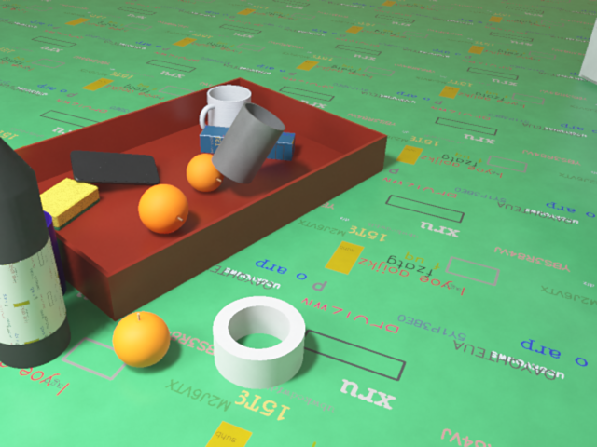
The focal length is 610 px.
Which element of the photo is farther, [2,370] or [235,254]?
[235,254]

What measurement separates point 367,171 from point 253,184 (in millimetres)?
215

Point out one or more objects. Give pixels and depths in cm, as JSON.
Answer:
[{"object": "phone", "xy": [114, 168], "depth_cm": 106.7}, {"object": "mug", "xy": [247, 143], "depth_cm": 99.7}, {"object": "sponge", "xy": [68, 201], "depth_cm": 98.2}]

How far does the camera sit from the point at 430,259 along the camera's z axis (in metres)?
0.951

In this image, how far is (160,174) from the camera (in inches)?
44.39

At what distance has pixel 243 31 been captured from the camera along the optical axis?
1.899 m

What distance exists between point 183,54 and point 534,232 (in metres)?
1.089

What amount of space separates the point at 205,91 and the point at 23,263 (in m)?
0.718

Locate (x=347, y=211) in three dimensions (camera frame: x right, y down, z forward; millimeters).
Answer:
(84, -20, 1055)

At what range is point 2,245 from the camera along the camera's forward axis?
0.635m

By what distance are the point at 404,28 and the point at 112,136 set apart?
1.190 metres

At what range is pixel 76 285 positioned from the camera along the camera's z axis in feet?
2.782

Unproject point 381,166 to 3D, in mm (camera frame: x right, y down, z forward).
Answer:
(160, -110, 1174)

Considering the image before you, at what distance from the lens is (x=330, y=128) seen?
1226 millimetres

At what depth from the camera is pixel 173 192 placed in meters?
0.938

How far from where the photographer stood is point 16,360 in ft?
2.376

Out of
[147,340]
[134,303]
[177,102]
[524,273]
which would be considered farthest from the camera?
[177,102]

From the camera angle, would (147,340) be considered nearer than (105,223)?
Yes
